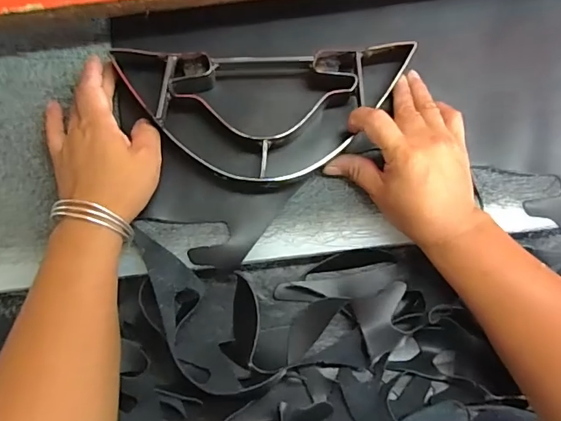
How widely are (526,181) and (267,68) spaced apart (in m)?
0.26

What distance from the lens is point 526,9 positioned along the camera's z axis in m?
0.45

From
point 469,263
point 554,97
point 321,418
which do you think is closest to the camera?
point 469,263

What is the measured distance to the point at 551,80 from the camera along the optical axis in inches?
17.27

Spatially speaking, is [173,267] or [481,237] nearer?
[481,237]

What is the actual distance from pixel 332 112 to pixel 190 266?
18.8cm

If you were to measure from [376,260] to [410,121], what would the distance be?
0.13 meters

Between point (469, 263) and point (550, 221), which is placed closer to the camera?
point (469, 263)

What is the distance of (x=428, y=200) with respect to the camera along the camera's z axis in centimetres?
36.9

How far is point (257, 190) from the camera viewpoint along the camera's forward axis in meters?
0.42

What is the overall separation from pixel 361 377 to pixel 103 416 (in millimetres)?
216

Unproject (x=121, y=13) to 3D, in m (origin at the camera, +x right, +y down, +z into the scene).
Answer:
(-0.132, -0.164, 0.397)

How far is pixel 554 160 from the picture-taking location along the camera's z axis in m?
0.43

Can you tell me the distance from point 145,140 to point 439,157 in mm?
237

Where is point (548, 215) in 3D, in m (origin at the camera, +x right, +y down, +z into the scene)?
(0.238, 0.004, 0.423)

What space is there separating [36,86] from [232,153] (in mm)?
201

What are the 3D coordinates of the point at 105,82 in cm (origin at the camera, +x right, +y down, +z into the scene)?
(-15.1, -11.0, 41.0)

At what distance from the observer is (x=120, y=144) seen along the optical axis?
37.6cm

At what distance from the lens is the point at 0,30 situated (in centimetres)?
43.2

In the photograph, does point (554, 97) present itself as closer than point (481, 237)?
No

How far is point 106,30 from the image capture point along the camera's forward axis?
44.9cm

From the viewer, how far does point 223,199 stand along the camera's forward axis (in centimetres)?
42.4

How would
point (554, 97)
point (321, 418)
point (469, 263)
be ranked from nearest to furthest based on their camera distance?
point (469, 263) < point (321, 418) < point (554, 97)
